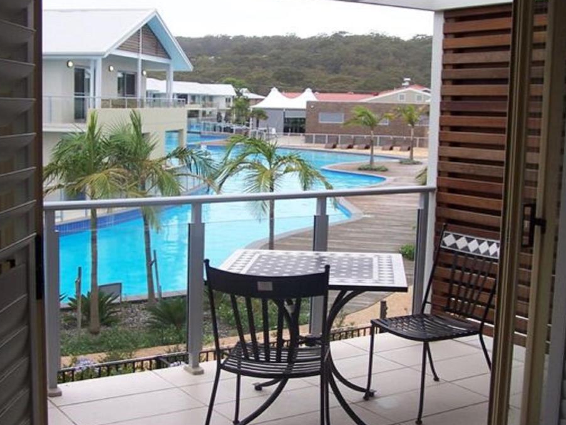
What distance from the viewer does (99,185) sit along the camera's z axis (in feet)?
34.9

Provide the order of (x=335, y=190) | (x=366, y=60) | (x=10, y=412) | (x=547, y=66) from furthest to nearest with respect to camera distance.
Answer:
(x=366, y=60) → (x=335, y=190) → (x=547, y=66) → (x=10, y=412)

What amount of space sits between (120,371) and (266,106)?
16818 millimetres

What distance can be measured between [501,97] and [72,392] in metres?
3.22

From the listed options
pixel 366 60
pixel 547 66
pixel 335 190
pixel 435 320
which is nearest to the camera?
pixel 547 66

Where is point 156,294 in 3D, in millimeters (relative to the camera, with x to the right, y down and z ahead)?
(-719, 467, 4466)

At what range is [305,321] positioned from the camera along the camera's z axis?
15.9 ft

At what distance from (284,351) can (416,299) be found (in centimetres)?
223

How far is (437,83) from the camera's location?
5.52 metres

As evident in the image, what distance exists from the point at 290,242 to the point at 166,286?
796 millimetres

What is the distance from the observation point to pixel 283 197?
479cm

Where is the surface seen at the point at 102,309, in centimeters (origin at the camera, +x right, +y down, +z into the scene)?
(-99, 53, 431)

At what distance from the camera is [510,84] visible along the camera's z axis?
265cm

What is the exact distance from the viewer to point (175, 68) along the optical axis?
20089 millimetres

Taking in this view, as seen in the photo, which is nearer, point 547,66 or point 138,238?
point 547,66

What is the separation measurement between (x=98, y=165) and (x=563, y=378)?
9281mm

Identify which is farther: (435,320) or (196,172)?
(196,172)

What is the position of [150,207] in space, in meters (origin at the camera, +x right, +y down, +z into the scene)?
(-0.73, -0.03, 4.33)

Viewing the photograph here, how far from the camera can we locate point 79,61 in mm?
17089

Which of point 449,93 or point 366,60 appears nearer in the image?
point 449,93

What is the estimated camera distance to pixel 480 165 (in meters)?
5.27

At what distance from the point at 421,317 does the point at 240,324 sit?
1.28 metres

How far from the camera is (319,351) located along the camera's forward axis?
138 inches
